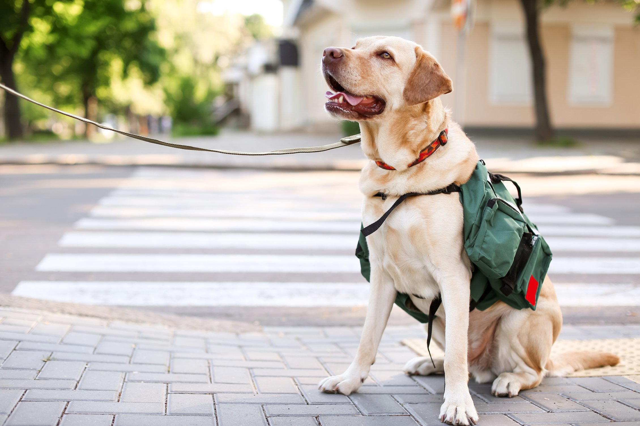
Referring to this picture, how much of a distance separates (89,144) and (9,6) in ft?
19.7

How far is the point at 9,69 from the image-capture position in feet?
78.9

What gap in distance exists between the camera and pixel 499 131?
78.5ft

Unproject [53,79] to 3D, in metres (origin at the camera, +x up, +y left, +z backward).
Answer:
(8.21, 16.39, -38.38)

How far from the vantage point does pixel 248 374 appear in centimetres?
345

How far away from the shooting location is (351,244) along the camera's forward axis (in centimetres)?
748

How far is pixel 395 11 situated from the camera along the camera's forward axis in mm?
24375

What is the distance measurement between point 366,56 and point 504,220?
1.08m

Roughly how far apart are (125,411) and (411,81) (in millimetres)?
2025

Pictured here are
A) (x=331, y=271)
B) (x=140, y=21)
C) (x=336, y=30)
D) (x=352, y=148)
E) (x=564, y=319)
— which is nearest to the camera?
(x=564, y=319)

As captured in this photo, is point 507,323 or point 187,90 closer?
point 507,323

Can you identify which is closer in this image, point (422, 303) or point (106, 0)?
point (422, 303)

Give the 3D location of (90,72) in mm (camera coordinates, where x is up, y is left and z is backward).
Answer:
(8385, 13630, -37125)

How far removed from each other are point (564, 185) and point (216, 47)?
54571 mm

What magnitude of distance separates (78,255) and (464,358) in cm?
496

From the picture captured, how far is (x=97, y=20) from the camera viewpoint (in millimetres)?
27203

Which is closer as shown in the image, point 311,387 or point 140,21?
point 311,387

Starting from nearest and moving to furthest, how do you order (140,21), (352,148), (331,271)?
(331,271), (352,148), (140,21)

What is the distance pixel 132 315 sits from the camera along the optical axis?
4652 millimetres

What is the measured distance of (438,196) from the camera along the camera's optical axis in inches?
120

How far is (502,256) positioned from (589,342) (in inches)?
72.2

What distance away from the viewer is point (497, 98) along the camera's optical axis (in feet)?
78.0

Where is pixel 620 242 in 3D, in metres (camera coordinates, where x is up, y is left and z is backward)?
(-0.37, -3.73, -7.75)
